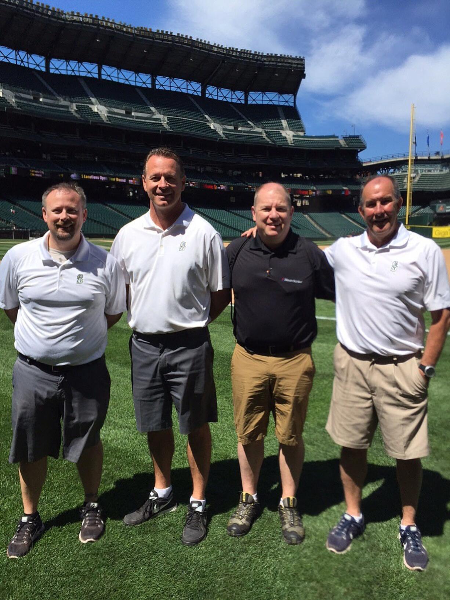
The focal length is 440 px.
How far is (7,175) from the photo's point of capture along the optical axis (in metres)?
37.7

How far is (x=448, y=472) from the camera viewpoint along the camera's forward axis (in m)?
3.56

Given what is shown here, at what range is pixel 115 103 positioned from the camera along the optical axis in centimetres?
4722

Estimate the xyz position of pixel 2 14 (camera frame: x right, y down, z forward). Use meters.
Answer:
(-19.20, -24.55, 37.88)

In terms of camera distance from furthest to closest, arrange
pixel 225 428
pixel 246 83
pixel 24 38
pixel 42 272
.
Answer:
pixel 246 83
pixel 24 38
pixel 225 428
pixel 42 272

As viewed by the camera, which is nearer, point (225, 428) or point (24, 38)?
point (225, 428)

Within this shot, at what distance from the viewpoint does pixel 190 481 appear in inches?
139

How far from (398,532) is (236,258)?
207 centimetres

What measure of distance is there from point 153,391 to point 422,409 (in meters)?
1.68

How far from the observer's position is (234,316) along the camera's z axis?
3012 millimetres

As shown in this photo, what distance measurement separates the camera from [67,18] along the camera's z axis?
40.3 metres

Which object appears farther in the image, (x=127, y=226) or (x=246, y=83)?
(x=246, y=83)

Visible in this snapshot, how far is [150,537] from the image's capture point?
2807 millimetres

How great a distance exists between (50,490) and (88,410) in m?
1.04

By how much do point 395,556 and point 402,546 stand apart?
0.10m

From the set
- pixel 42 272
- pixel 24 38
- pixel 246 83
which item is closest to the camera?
pixel 42 272

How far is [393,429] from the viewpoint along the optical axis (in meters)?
2.64

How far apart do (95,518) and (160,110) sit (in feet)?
172

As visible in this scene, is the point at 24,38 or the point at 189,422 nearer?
the point at 189,422

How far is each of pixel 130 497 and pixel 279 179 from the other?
52204 millimetres

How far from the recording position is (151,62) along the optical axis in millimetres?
47969

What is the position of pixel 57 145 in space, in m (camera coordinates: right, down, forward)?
(-15.88, -14.61, 41.59)

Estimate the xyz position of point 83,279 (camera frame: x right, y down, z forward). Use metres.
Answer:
(-0.85, -0.12, 2.65)
